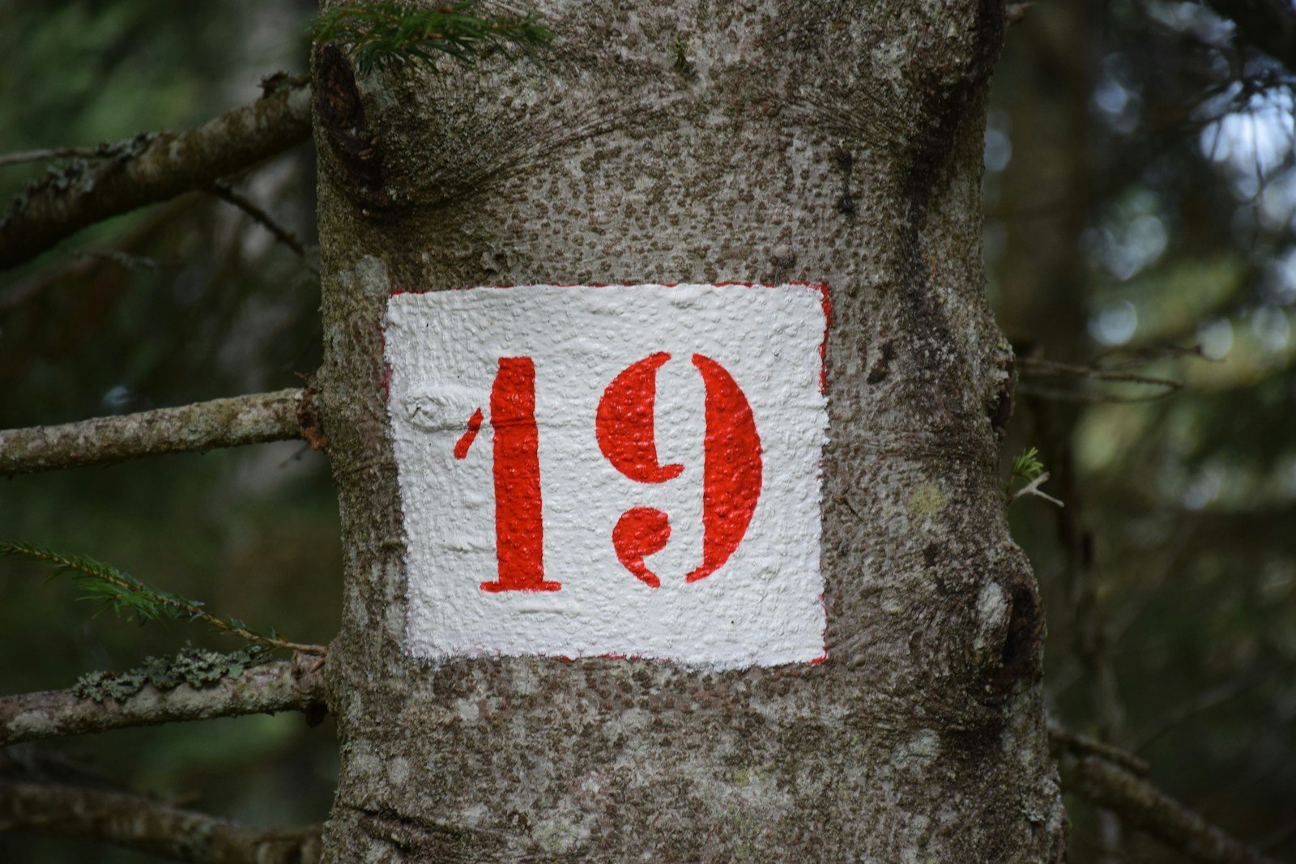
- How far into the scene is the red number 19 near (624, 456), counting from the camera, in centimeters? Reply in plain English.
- The z-distance from the camera to the red number 19 near (624, 456) is 49.1 centimeters.
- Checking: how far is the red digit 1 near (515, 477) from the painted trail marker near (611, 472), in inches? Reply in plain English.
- The estimated distance from the painted trail marker near (611, 472) to the red digit 1 near (515, 477) is 1.3 inches.
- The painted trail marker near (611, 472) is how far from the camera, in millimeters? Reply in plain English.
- The painted trail marker near (611, 472) has a depth from the camera of 490 millimeters.
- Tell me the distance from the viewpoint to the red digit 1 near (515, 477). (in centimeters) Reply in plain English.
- The range from the camera to the red digit 1 near (515, 477) is 49.8 centimeters.
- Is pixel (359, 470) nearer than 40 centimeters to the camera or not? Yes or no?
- No
